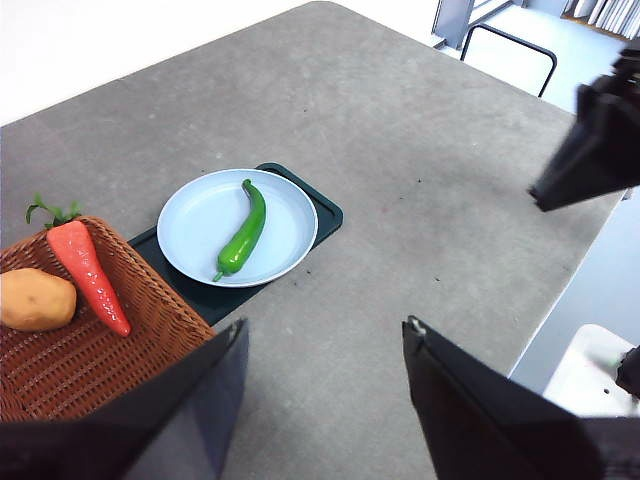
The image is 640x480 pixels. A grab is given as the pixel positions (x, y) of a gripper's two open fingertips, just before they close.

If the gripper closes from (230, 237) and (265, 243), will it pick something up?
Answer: Yes

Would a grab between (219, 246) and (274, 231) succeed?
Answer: Yes

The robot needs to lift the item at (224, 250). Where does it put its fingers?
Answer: [[233, 229], [274, 226]]

